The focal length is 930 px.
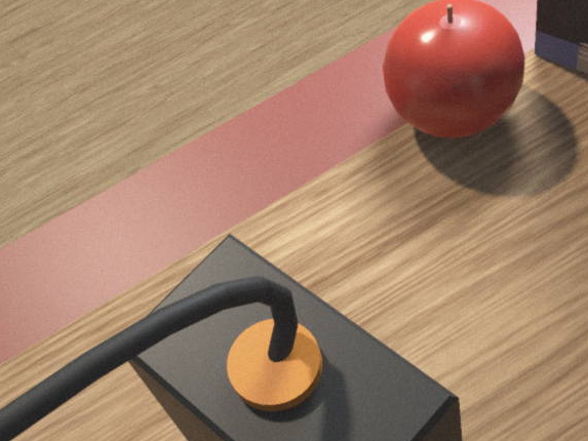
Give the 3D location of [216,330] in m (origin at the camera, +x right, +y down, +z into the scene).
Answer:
(-0.026, 0.036, 0.306)

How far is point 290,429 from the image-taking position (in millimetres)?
282

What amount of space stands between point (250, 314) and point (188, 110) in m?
1.359

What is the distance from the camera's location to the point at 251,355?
0.293 metres

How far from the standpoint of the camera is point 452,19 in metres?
0.455

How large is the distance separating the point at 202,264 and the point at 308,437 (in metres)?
0.075

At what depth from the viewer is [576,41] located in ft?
1.621

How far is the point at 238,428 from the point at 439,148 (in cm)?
25.4

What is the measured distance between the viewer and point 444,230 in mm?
469

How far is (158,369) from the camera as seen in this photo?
11.89 inches

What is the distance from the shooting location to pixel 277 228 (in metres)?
0.488

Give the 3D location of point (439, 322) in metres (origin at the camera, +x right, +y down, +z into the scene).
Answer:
(0.069, 0.048, 0.441)

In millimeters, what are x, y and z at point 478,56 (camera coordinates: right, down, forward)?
(87, -77, 449)

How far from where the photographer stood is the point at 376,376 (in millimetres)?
287

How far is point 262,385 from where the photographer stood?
11.29 inches
